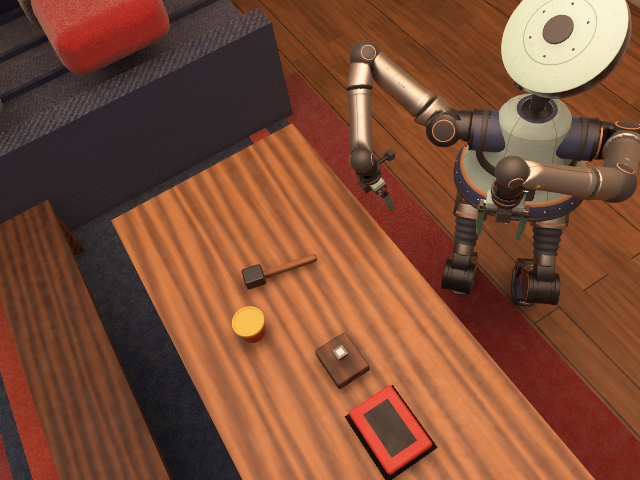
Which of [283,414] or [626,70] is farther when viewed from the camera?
[626,70]

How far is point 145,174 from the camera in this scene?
2966 mm

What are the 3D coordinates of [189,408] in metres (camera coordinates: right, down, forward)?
(-0.520, 0.671, 2.399)

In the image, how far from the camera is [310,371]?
161.6cm

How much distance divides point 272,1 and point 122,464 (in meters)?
2.907

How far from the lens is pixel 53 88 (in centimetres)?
278.5

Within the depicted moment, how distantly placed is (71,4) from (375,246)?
1661 mm

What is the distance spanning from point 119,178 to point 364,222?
5.036 ft

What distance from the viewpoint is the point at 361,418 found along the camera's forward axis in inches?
58.70

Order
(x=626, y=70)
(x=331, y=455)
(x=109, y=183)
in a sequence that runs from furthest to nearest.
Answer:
1. (x=626, y=70)
2. (x=109, y=183)
3. (x=331, y=455)

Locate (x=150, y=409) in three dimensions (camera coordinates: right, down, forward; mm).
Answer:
(-681, 681, 2418)

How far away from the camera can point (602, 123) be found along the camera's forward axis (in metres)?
1.564

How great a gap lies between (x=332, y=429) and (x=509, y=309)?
120.8 cm

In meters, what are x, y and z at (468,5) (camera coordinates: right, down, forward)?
(0.872, -1.377, 3.536)

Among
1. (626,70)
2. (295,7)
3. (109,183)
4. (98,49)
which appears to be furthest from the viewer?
(295,7)

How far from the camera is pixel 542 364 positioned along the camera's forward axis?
7.608 feet

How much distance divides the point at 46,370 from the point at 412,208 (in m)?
1.667

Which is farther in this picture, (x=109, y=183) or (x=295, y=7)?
(x=295, y=7)

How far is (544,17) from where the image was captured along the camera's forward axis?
1.393m

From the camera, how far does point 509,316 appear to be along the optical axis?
244.2cm

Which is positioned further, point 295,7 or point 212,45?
point 295,7

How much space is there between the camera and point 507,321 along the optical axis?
2.432 metres

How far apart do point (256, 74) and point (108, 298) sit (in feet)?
4.125
